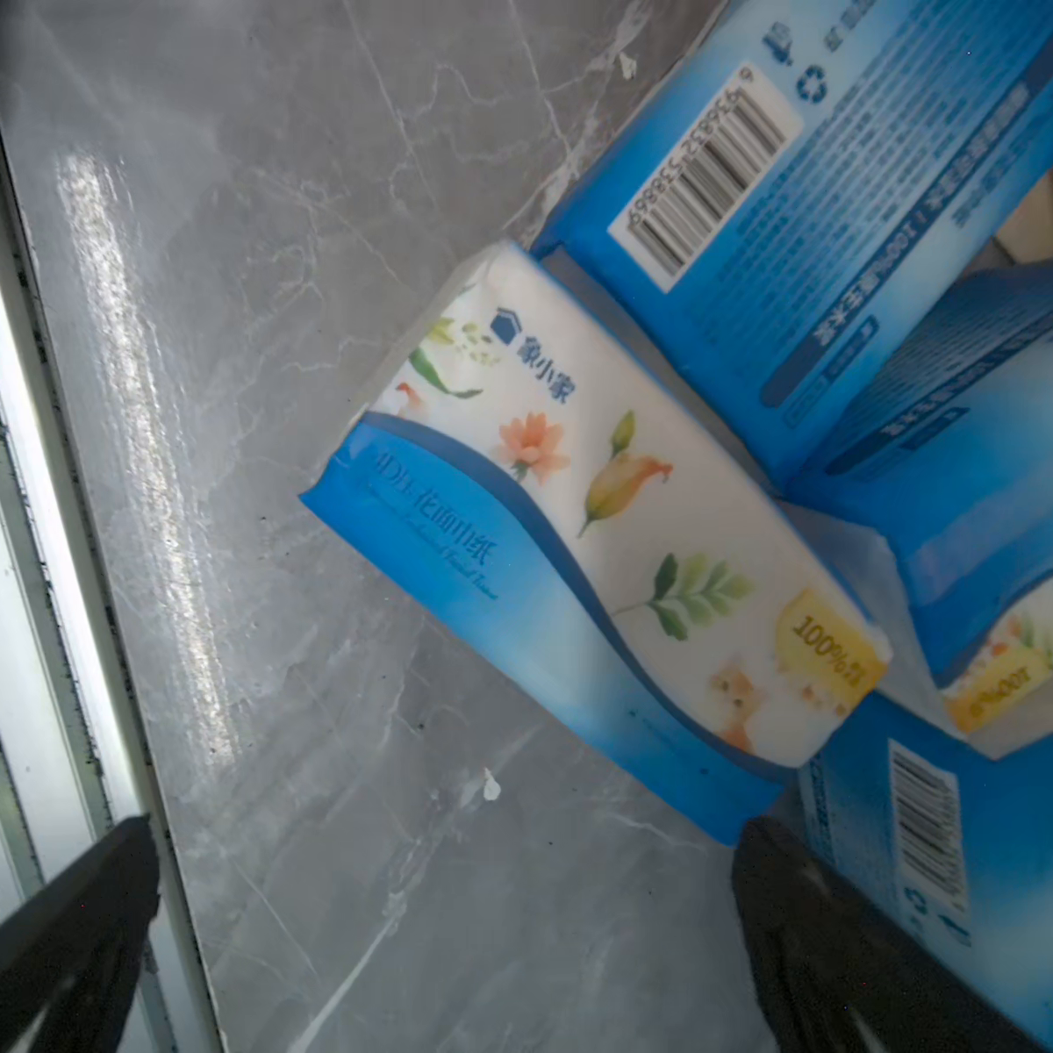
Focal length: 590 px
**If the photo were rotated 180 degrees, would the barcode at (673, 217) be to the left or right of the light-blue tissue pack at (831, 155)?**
Right

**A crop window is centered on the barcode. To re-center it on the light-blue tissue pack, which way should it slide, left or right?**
Right

